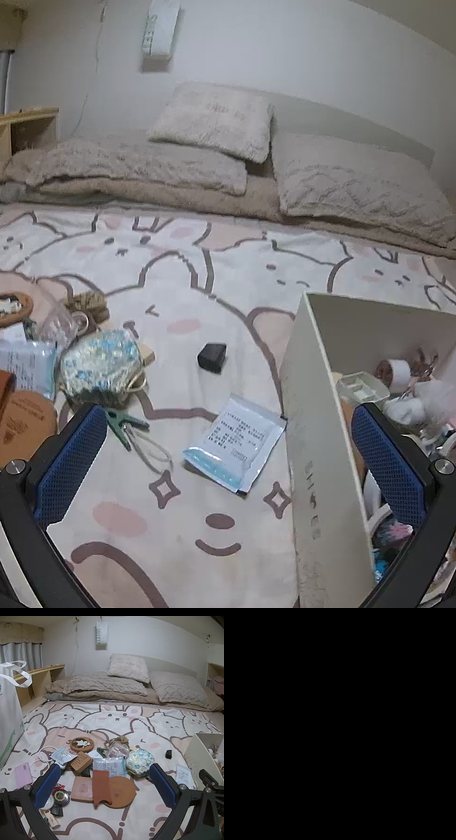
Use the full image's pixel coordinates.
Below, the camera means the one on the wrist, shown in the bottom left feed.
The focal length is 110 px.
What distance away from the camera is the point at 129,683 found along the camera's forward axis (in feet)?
2.68

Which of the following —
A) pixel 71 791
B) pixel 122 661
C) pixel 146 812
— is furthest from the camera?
pixel 122 661

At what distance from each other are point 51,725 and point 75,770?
31.8 cm

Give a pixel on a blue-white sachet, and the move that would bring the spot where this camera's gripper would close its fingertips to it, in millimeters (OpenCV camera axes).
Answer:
(109, 766), offset (3, 69, 170)

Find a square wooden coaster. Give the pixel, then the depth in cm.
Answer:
(81, 789), 24.1 cm

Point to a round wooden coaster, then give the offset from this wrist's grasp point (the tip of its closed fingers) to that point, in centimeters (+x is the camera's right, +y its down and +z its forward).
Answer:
(122, 792), offset (4.1, 12.5, 11.3)

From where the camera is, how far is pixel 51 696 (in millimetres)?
760

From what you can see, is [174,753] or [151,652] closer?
[174,753]

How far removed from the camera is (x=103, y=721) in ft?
1.83

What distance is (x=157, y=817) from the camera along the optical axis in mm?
177

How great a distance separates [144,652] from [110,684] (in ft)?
2.13

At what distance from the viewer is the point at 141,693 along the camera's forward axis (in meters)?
0.78

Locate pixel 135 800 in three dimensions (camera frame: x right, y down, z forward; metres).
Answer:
(0.067, 0.190, 0.229)

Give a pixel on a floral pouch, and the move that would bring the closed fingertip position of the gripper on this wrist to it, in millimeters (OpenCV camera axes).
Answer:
[139, 758], offset (101, 58, 201)

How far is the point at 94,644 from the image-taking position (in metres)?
0.88

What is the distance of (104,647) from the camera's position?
2.990ft

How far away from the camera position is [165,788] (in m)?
0.07

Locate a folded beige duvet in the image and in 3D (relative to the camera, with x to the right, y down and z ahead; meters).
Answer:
(105, 685), at (-0.048, -0.331, 0.773)

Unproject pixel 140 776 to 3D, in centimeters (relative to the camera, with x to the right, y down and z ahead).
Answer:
(9.0, 14.8, 29.3)

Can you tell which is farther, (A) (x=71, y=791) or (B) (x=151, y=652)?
(B) (x=151, y=652)

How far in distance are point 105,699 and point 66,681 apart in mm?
385

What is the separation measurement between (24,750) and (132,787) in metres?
0.43

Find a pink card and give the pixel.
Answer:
[22, 775]
